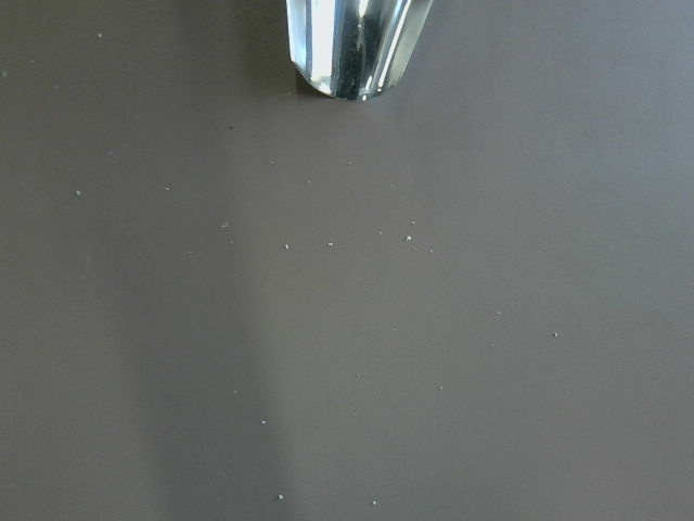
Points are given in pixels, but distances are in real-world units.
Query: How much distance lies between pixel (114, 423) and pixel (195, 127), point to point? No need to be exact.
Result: 209 mm.
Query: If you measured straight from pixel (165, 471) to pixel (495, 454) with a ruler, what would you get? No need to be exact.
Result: 232 mm.
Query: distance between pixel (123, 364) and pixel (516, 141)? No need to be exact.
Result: 302 mm.
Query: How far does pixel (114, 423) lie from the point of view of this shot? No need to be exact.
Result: 345 mm.
